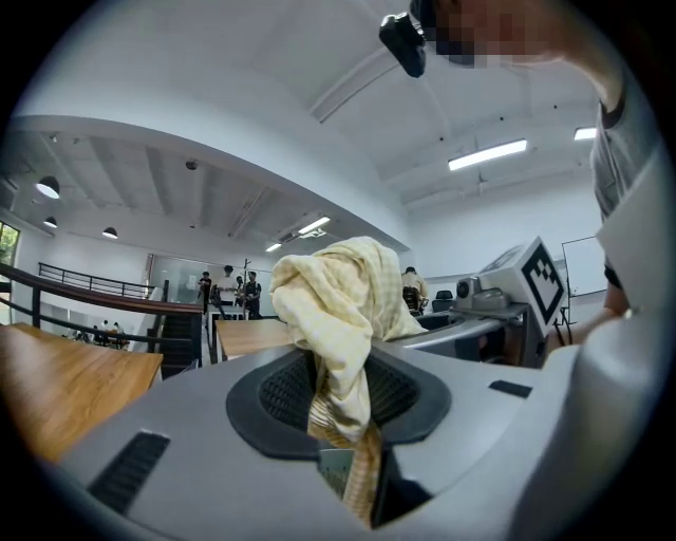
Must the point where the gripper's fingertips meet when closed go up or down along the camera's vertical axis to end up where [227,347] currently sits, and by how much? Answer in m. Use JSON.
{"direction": "down", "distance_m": 0.436}

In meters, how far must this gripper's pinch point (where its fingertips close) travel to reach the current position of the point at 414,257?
3.346

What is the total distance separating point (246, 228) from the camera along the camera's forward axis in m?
4.676

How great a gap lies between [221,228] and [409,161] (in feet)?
18.121

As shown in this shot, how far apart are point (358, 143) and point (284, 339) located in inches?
101.84

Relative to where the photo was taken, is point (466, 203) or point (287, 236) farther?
point (287, 236)

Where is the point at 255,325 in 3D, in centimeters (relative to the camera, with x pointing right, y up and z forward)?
(-83.4, -61.7, 149.9)

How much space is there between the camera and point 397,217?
2744mm

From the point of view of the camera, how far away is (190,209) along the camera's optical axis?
3318mm

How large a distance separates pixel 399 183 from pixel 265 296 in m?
5.429

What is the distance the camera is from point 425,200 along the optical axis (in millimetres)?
2785

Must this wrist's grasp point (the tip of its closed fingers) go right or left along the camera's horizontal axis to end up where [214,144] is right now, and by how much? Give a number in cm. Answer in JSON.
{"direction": "left", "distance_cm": 85.1}

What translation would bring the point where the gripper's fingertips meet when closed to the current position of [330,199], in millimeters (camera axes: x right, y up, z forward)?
(-64, 730, 1416)

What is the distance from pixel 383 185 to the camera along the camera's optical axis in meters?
2.519

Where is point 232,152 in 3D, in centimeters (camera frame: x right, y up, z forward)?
(-73.7, 82.0, 88.4)

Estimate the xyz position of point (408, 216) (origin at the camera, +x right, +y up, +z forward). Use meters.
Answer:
(1.576, 1.100, 3.210)

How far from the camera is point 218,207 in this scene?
3428mm

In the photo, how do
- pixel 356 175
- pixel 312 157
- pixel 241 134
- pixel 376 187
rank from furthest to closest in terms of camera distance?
pixel 376 187 → pixel 356 175 → pixel 312 157 → pixel 241 134

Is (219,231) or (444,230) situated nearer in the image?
(444,230)

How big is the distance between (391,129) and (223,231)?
5.523 m

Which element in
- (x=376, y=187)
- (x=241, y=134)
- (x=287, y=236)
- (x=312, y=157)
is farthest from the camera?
(x=287, y=236)

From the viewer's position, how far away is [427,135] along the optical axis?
1.683m

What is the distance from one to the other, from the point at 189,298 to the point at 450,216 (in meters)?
7.488

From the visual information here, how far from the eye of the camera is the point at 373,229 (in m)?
2.187

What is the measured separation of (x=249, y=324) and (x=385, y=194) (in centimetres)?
270.1

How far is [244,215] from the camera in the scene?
3.705m

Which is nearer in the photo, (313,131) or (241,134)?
(241,134)
